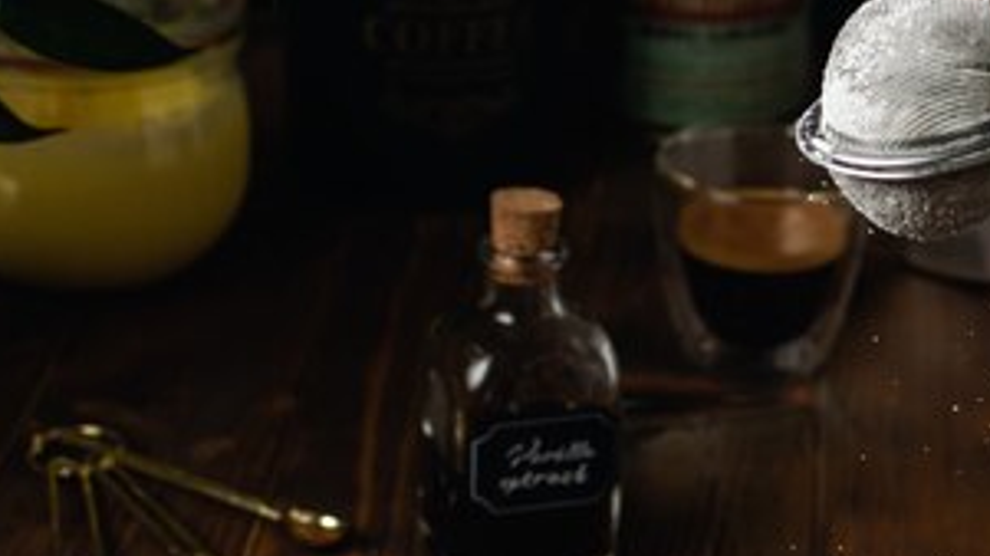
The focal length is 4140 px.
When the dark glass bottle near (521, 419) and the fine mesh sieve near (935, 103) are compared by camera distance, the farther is the dark glass bottle.
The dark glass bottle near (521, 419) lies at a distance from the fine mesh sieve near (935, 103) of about 23cm.
